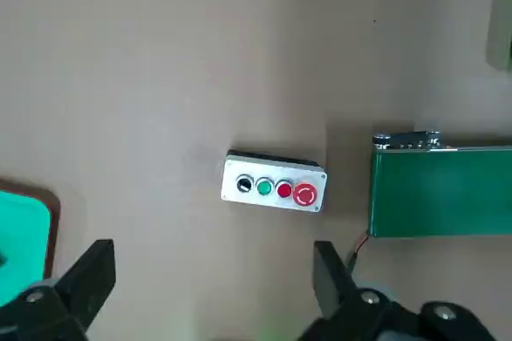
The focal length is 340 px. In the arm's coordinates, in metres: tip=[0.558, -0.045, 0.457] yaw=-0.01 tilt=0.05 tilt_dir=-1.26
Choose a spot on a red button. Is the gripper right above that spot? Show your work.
Red button: at (305, 194)
Spot straight below the gripper: (229, 119)
Gap right in the picture: about 0.122 m
Gap up in the picture: about -0.112 m
Picture right, in the arm's axes = (cos(yaw), sin(yaw)) = (cos(-0.01), sin(-0.01)) = (1.000, -0.010)
Picture up, in the arm's axes = (-sin(yaw), cos(yaw)) = (0.010, 1.000)
Move = gap right * picture right + gap up * picture up = 0.122 * (1.000, -0.010) + (-0.112) * (0.010, 1.000) = (0.121, -0.113) m
Target = tip + move = (0.558, -0.045) + (0.121, -0.113) = (0.679, -0.158) m
Length of the move = sqrt(0.121^2 + (-0.113)^2) = 0.166 m
Lined up (within 0.02 m)? 0.166 >= 0.02, so no
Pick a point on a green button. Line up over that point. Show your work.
Green button: at (264, 186)
Spot straight below the gripper: (229, 119)
Gap right in the picture: about 0.057 m
Gap up in the picture: about -0.100 m
Picture right, in the arm's axes = (cos(yaw), sin(yaw)) = (cos(-0.01), sin(-0.01)) = (1.000, -0.010)
Picture up, in the arm's axes = (-sin(yaw), cos(yaw)) = (0.010, 1.000)
Move = gap right * picture right + gap up * picture up = 0.057 * (1.000, -0.010) + (-0.100) * (0.010, 1.000) = (0.056, -0.101) m
Target = tip + move = (0.558, -0.045) + (0.056, -0.101) = (0.614, -0.146) m
Length of the move = sqrt(0.056^2 + (-0.101)^2) = 0.115 m
Lined up to begin with (within 0.02 m)? 0.115 >= 0.02, so no
